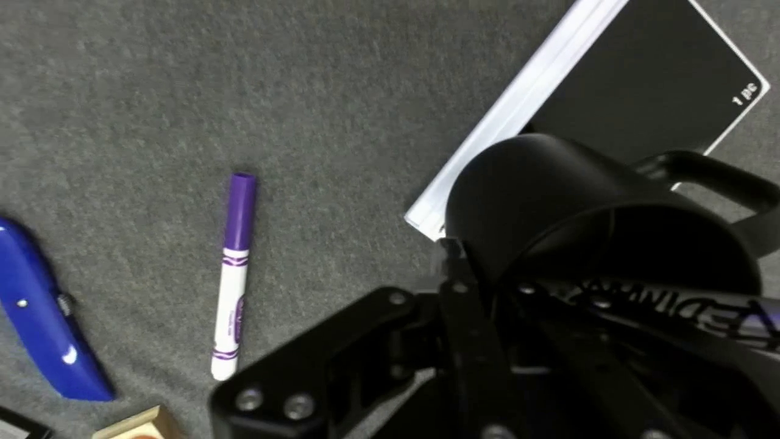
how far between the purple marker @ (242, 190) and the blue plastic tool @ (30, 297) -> 143 mm
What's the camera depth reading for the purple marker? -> 260 mm
